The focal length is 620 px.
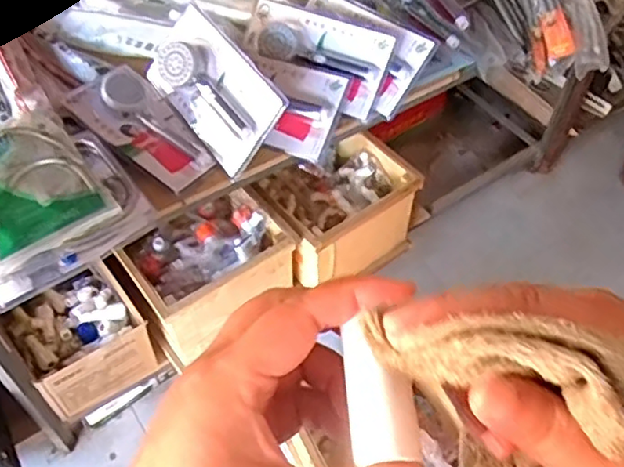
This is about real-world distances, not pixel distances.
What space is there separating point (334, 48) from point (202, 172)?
35.4 cm

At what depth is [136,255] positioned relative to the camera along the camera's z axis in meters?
1.250

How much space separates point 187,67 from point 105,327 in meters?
0.563

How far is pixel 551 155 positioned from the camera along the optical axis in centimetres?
183.9

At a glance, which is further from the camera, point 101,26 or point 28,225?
point 101,26

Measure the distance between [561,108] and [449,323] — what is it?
69.03 inches

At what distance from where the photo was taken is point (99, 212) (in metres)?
0.862

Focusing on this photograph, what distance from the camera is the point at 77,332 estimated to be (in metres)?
1.283

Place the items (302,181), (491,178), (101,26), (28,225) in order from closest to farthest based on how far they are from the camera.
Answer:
(28,225) → (101,26) → (302,181) → (491,178)

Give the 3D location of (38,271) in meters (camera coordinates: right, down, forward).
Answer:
(-0.406, 0.056, 0.920)

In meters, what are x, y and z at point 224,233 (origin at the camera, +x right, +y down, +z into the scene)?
(-0.186, 0.001, 1.320)

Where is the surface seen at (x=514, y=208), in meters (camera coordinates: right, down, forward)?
(0.597, -0.075, 1.830)

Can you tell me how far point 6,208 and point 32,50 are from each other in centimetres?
53.5

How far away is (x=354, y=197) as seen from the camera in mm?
1424

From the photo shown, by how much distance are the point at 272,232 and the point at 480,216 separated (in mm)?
738

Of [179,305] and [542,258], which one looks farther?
[542,258]

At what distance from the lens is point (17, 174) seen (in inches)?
34.63

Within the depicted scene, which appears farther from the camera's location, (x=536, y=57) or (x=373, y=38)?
(x=536, y=57)

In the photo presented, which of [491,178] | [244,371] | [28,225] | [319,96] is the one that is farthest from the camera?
[491,178]

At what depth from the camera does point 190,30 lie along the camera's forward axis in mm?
1117

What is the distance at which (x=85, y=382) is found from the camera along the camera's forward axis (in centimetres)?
123.1

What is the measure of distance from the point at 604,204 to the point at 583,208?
0.226 feet

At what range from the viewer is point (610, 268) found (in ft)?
5.195
